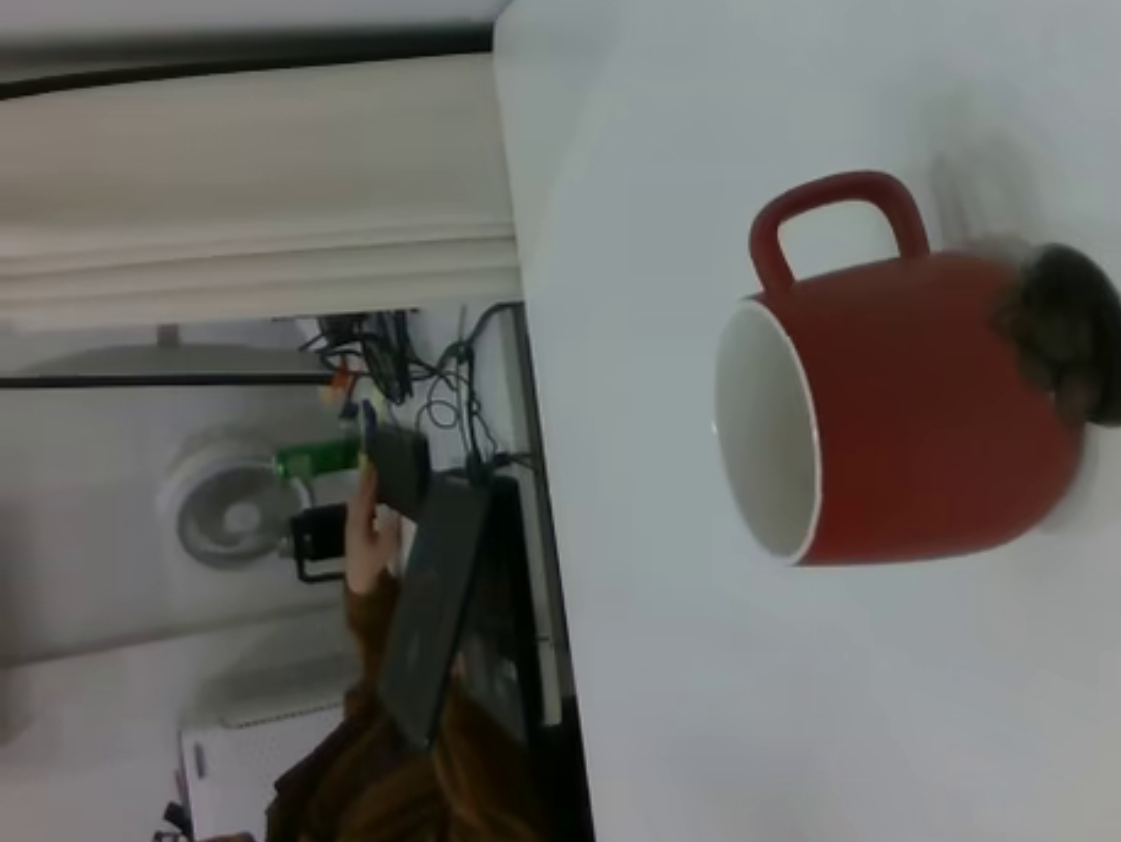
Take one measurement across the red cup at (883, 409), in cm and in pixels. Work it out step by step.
Real size ≈ 12.3 cm
Edges: (797, 190), (941, 555)
Size in the image = sqrt((941 - 797)^2 + (555 - 190)^2) = 392 px
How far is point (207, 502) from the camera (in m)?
3.282
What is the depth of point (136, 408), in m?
3.264
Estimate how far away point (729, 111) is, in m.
0.664
